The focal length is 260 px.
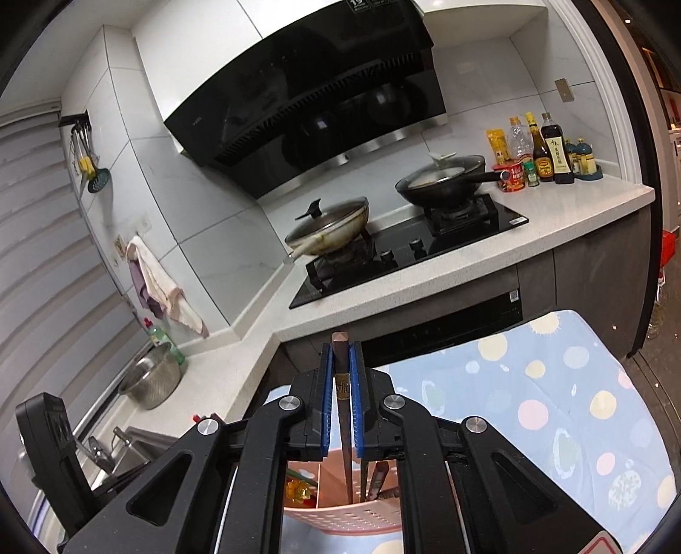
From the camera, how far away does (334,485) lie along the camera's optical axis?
0.755ft

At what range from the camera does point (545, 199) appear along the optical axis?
2.077 feet

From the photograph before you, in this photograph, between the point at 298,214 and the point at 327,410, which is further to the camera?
the point at 298,214

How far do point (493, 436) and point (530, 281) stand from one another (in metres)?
0.668

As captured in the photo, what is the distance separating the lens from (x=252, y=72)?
0.562 meters

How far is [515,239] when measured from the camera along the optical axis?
0.538 metres

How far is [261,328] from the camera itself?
0.792 metres

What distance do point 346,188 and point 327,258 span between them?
36.1 centimetres

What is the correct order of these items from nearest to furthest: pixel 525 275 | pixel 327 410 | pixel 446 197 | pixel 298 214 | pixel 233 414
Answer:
pixel 327 410
pixel 233 414
pixel 525 275
pixel 446 197
pixel 298 214

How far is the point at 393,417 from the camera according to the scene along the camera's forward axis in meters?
0.073

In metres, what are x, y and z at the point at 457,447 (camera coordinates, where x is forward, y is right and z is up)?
(0.062, 0.034, -0.048)

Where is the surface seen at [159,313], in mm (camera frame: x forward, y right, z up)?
(765, -642, -94)

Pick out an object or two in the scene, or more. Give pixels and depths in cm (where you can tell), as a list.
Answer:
- pale blue polka-dot table cloth [553, 409]: 24.1 cm
- dark brown wooden chopstick [341, 409]
- pink perforated plastic utensil caddy [340, 515]

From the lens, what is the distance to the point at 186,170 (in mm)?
754

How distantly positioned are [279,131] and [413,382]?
0.912 m

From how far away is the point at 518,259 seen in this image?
1.709 feet

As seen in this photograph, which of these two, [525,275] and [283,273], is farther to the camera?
[283,273]

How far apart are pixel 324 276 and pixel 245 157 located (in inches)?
22.38
